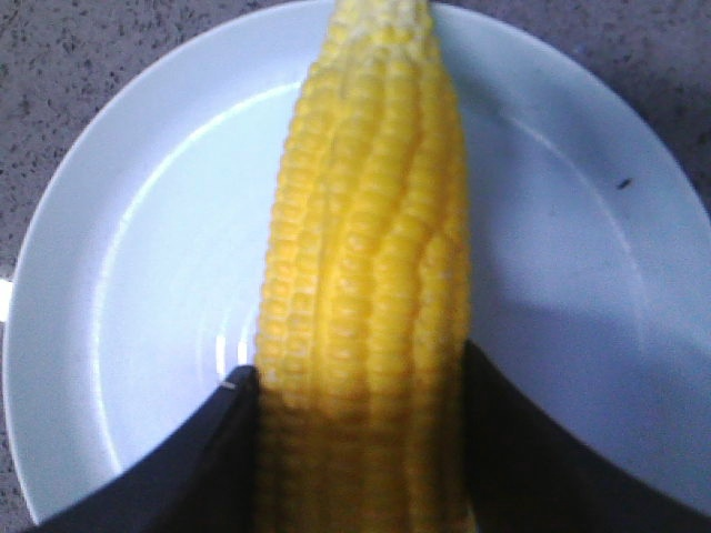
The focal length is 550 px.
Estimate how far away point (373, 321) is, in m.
0.103
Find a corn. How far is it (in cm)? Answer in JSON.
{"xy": [363, 313], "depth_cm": 10.3}
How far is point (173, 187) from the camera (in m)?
0.162
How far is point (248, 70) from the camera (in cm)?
15.2
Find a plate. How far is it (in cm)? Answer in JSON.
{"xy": [139, 274], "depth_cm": 16.3}
